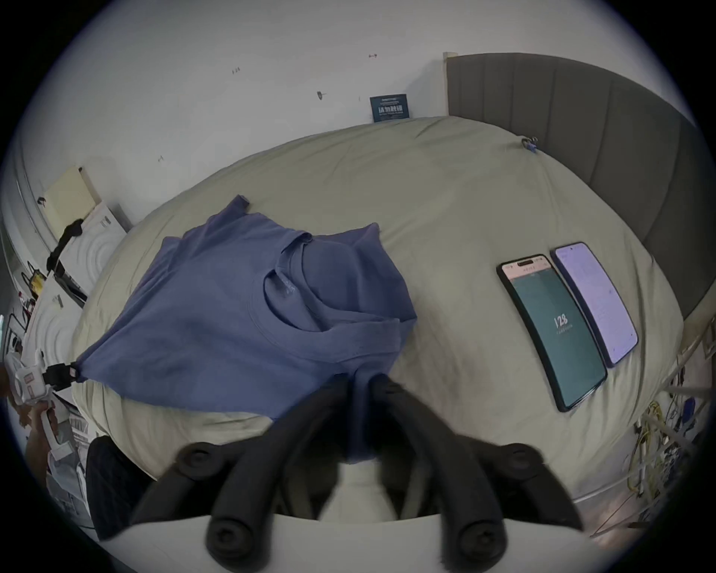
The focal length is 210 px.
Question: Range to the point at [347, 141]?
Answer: ~0.538 metres.

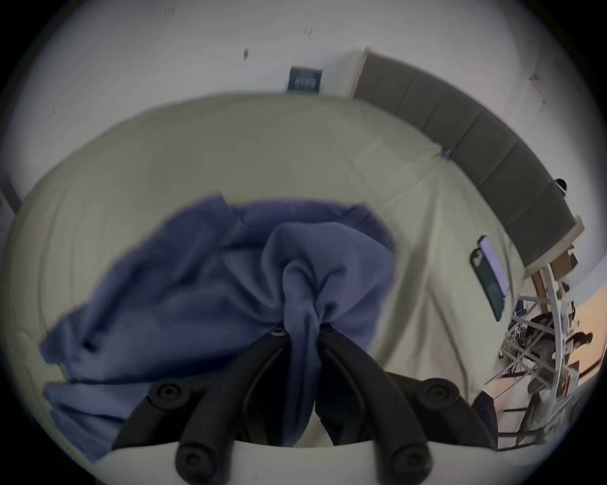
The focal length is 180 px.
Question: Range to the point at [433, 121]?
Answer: ~0.452 metres.

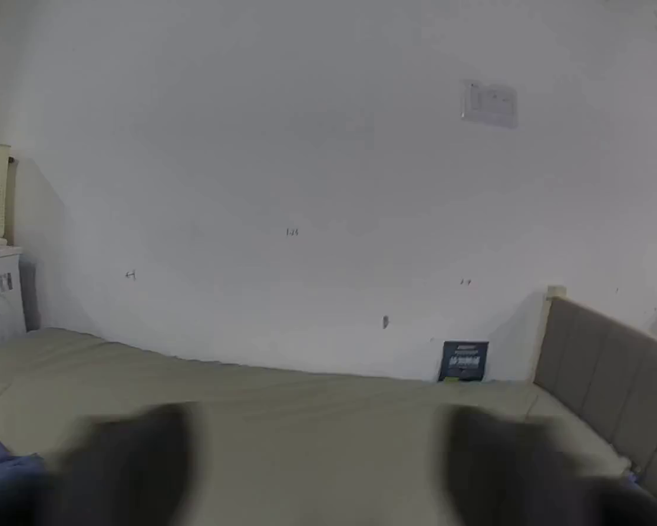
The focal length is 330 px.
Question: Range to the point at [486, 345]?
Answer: ~1.124 metres.

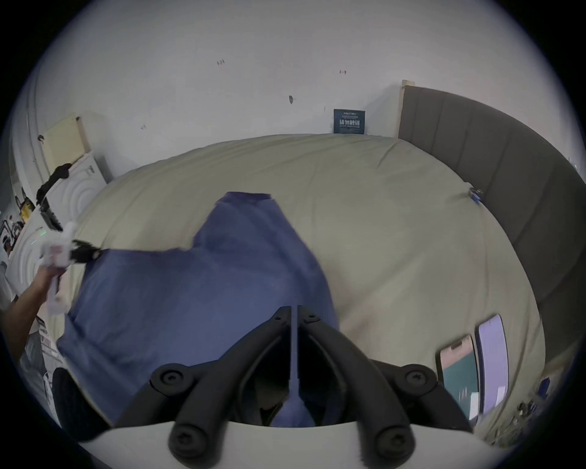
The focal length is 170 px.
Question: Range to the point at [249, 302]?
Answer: ~0.211 metres.

